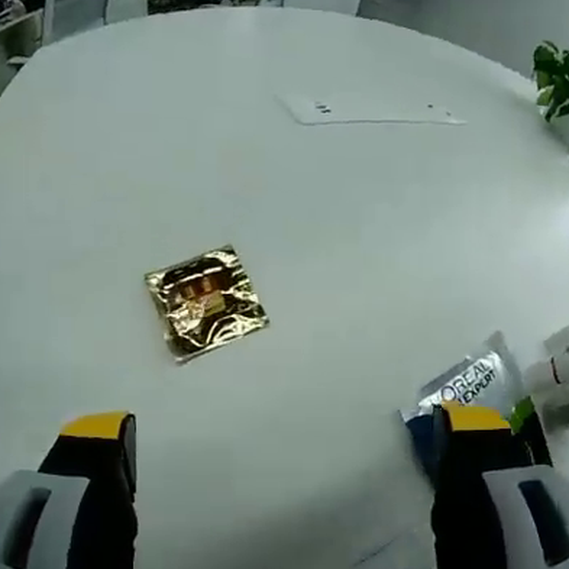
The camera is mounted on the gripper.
Width of the small gold wrapper please. Reply in plain English.
Width-wise, the small gold wrapper comes in at 0.060 m.

